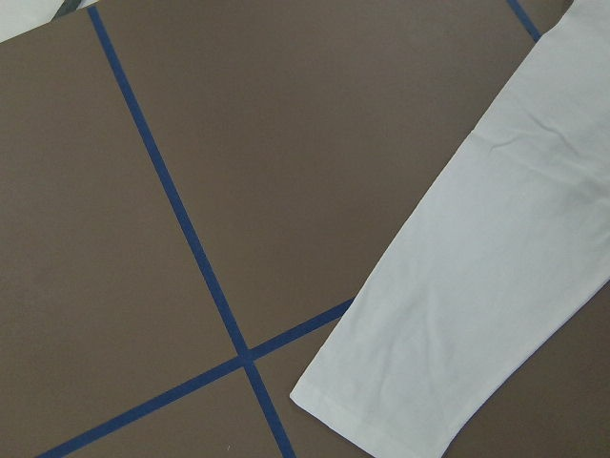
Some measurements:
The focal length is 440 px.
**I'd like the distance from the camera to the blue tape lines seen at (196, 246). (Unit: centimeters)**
about 40.6 centimetres

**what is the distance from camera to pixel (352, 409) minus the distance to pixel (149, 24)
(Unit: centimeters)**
about -8.5 centimetres

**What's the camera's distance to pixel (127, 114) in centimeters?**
about 43.6 centimetres

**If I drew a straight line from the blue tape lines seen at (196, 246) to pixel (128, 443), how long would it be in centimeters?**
about 17.4 centimetres

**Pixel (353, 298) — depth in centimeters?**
about 39.5 centimetres

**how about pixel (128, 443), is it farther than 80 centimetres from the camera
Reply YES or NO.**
NO

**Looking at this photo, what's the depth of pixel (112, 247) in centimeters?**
about 40.6 centimetres

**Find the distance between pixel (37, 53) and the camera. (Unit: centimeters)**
about 45.2 centimetres

